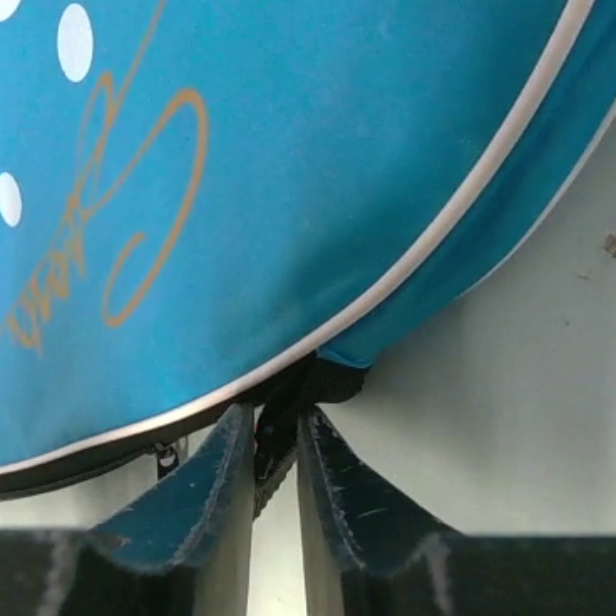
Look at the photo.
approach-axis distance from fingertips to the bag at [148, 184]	5 centimetres
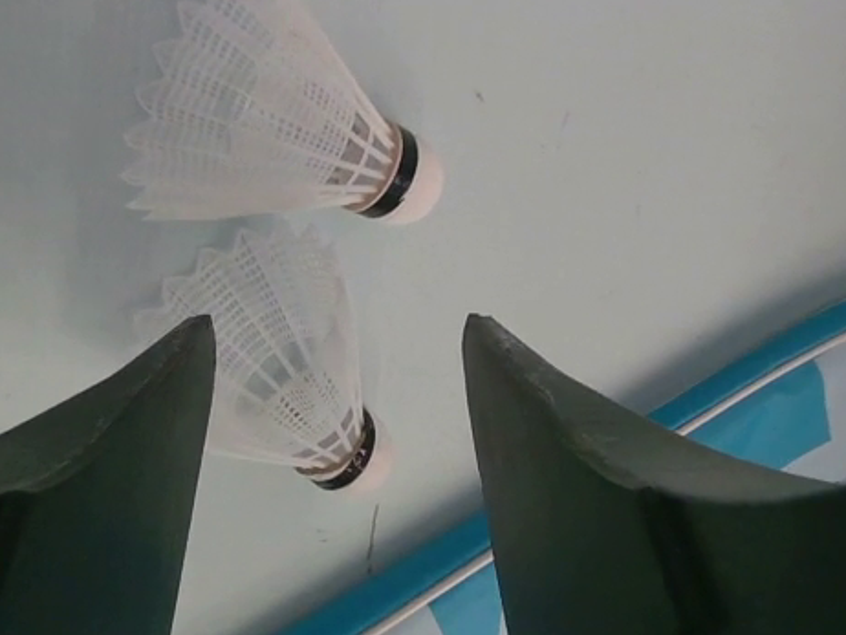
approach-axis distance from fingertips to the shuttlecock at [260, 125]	7 centimetres
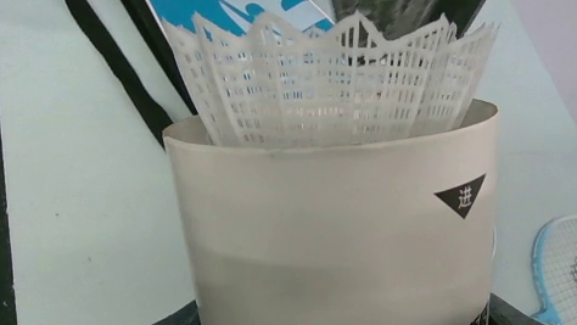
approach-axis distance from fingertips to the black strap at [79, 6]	32 centimetres
